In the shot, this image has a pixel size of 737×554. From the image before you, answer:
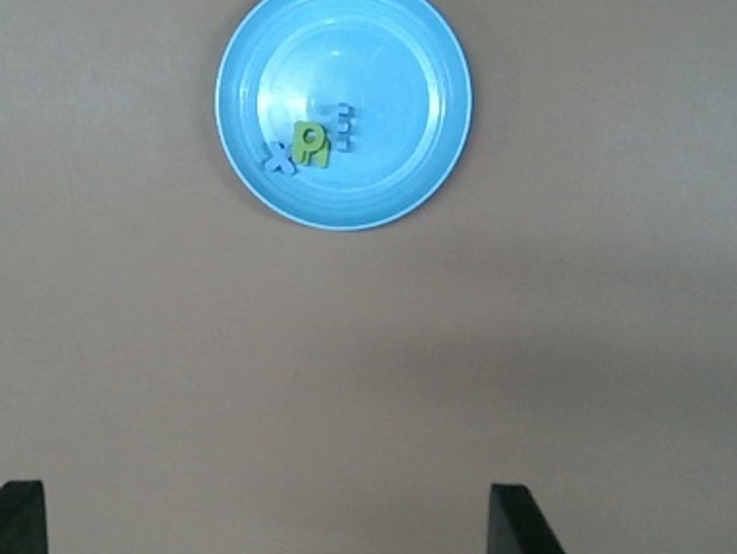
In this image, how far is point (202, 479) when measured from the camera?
645 millimetres

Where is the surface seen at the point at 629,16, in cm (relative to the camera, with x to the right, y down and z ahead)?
(20.7, -20.8, 60.2)

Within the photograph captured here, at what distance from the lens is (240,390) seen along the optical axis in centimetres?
63.4

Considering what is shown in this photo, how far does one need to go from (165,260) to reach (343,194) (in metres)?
0.158

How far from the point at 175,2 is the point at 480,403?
0.415 meters

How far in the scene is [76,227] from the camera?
60.6cm

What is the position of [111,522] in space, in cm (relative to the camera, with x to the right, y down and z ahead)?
(-22.5, 21.3, 64.7)

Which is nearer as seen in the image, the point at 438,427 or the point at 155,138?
the point at 155,138

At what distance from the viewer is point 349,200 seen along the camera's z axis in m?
0.603

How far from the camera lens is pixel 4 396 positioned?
2.050ft

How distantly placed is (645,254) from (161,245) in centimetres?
39.9

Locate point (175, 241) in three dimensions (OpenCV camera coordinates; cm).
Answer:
(-16.1, -3.0, 61.2)

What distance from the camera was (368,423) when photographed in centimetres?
64.4

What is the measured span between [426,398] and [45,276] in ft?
1.103

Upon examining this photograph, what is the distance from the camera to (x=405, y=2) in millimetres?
574

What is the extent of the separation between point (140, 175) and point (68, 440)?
23.7 centimetres

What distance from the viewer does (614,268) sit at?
63.4 centimetres

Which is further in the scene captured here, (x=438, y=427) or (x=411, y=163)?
(x=438, y=427)

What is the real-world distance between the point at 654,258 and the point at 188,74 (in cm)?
41.0

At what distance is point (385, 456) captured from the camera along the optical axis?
649 millimetres
